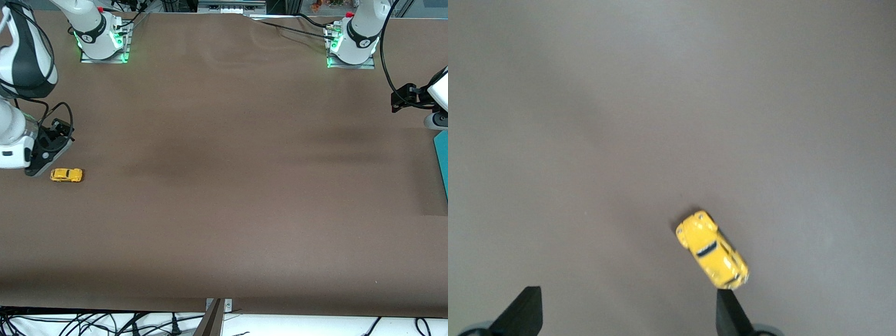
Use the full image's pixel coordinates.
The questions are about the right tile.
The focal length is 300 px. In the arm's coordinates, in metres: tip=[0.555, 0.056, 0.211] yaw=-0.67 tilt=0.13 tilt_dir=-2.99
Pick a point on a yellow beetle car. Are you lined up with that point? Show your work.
Yellow beetle car: pixel (711, 249)
Where the gripper would land: (656, 197)
Offset right in the image ≈ 0.065 m
Offset up in the image ≈ -0.055 m
Image right, in the arm's axes = (cos(yaw), sin(yaw)) = (cos(-0.67), sin(-0.67)) = (0.784, -0.621)
Image up, in the arm's axes = (-sin(yaw), cos(yaw)) = (0.621, 0.784)
Move = offset right × image right + offset up × image up = 0.065 × (0.784, -0.621) + (-0.055) × (0.621, 0.784) = (0.017, -0.083) m
Goal = tip + move = (0.555, 0.056) + (0.017, -0.083) = (0.572, -0.027) m
Distance to move = √(0.017² + (-0.083)²) = 0.085 m
Lined up (within 0.02 m)? 0.085 ≥ 0.02, so no
